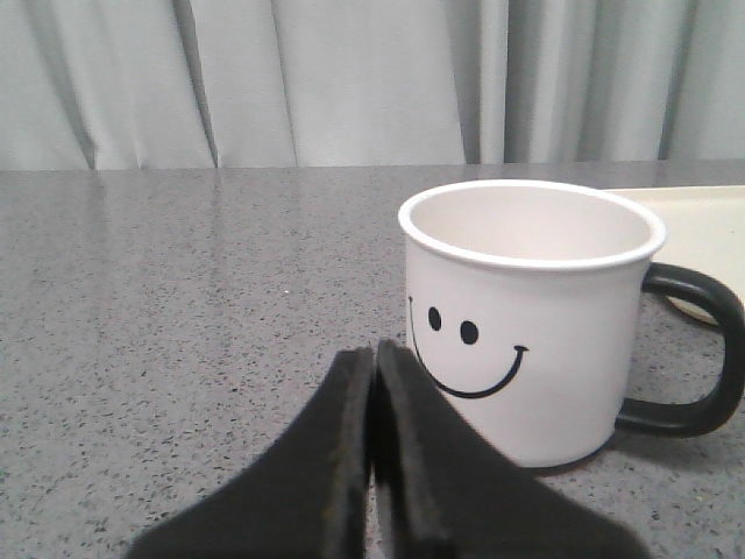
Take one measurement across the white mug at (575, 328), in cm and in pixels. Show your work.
Real size ≈ 10.9 cm
Edges: (566, 185), (583, 456)
Size in pixels = √((583 − 566)² + (456 − 185)²) = 272 px
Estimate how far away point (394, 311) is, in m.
0.326
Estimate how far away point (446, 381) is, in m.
0.205
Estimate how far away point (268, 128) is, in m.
0.622
